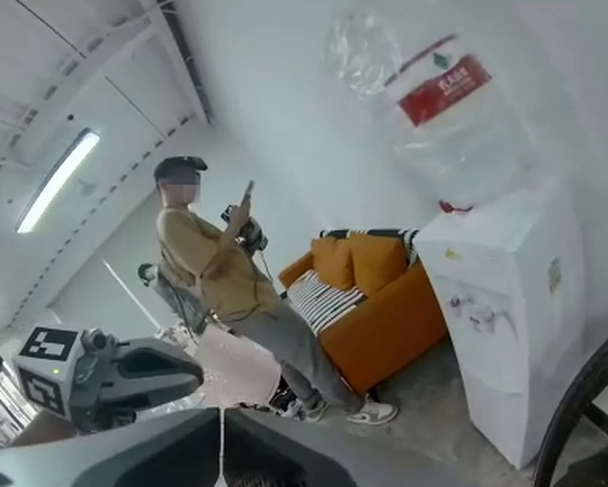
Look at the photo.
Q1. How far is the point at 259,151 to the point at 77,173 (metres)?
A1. The actual distance between the point at 259,151 and the point at 77,173 is close to 2.17 m.

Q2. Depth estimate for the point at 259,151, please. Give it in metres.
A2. From the lens, the point at 259,151 is about 2.66 m away.

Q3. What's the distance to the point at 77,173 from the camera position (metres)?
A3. The distance between the lens and the point at 77,173 is 1.94 m.

